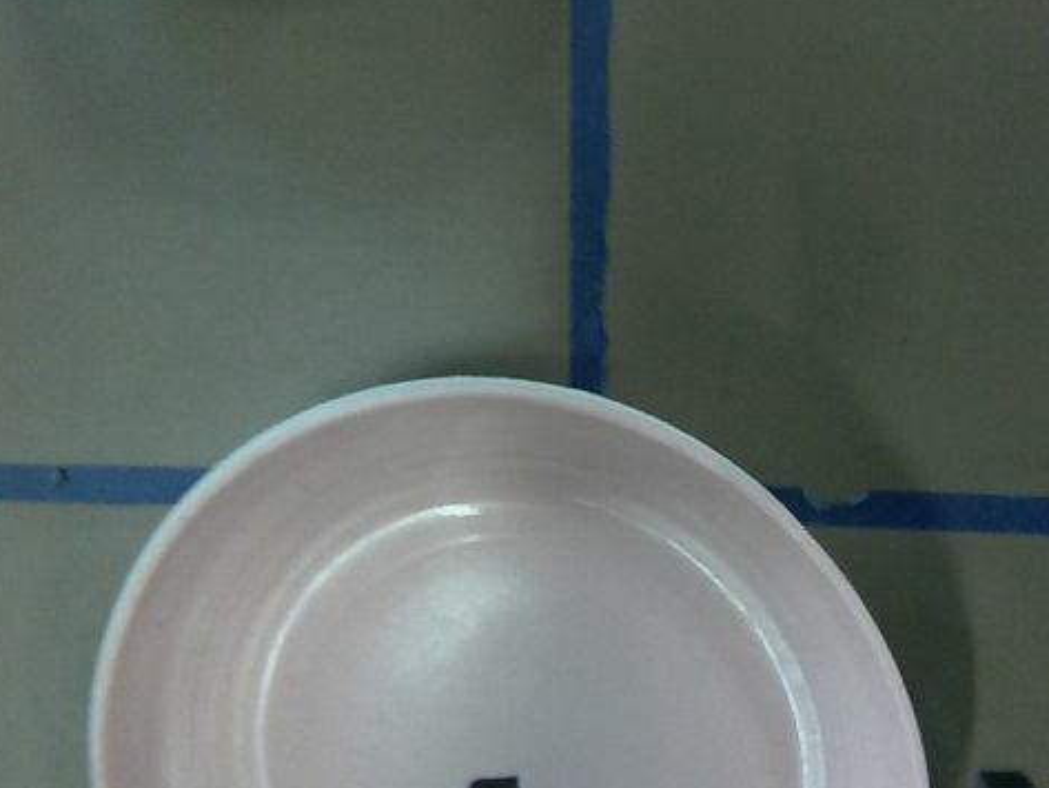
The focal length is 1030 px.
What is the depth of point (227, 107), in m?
0.25
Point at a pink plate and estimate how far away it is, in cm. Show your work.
Position in the image: (444, 582)
Endpoints: (96, 680), (899, 680)
Apparent size = 899 − 96 = 803 px
Actual size ≈ 19.1 cm
Depth = focal length × actual size ÷ apparent size = 1030 × 19.1 ÷ 803 = 24.5 cm
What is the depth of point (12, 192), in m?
0.26
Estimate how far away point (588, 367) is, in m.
0.26
